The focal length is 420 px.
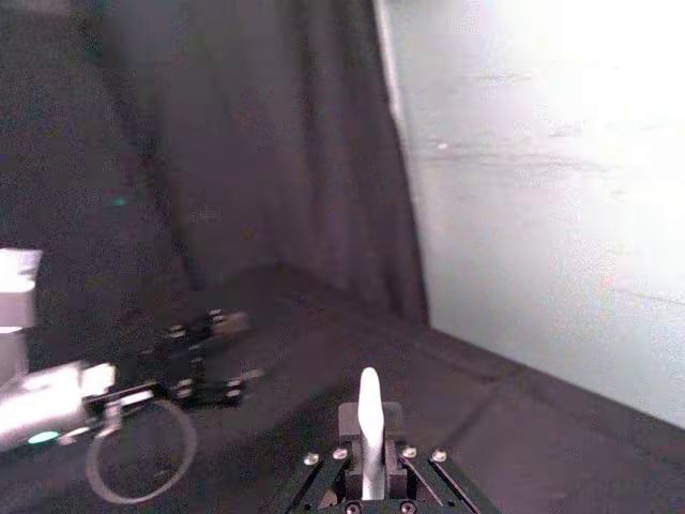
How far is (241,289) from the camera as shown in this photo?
0.823m

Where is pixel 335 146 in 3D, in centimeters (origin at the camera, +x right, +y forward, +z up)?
(-1.3, 85.6, 22.7)

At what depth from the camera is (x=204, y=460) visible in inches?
17.13

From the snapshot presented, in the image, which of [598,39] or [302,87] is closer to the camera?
[598,39]

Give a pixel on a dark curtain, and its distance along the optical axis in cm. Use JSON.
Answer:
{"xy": [246, 139], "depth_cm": 81.4}

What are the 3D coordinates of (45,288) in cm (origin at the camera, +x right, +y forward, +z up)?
(-50.5, 71.1, -5.3)

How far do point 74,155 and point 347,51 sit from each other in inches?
20.20

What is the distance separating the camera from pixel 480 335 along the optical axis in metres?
0.923

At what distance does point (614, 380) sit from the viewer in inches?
28.41

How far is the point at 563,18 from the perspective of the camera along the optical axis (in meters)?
0.574

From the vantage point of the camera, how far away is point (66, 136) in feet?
2.208

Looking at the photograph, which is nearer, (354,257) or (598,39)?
(598,39)

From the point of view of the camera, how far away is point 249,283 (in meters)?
0.844

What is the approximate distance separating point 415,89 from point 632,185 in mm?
411

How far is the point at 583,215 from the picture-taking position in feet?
2.147

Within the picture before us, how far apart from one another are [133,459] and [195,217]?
18.66 inches

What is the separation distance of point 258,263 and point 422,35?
0.547 meters

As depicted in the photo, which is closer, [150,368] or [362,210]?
[150,368]
